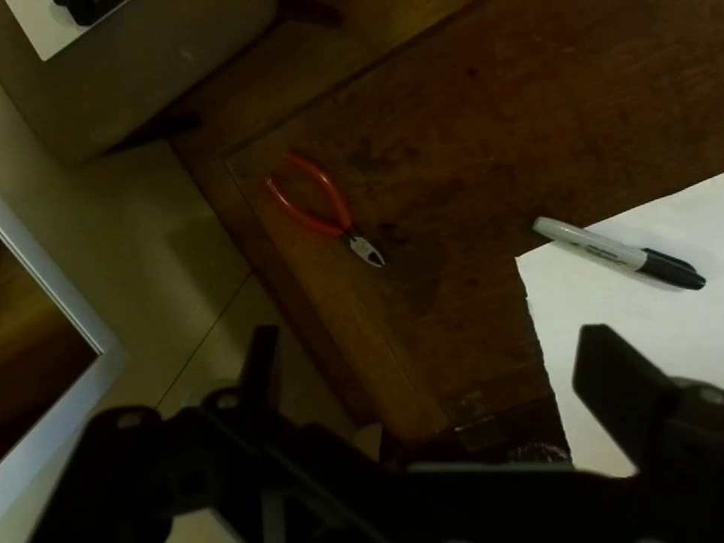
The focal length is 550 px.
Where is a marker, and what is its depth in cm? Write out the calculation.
Location: (618, 252)
Opposite edges: (536, 220), (705, 283)
Span in pixels = sqrt((705 - 536)^2 + (283 - 220)^2) = 180 px
Real span: about 13.7 cm
Distance from the camera = focal length * real span / span in pixels = 550 * 13.7 / 180 = 41.9 cm
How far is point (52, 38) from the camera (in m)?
0.780
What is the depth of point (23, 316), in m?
0.799
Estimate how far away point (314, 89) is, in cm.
121.4
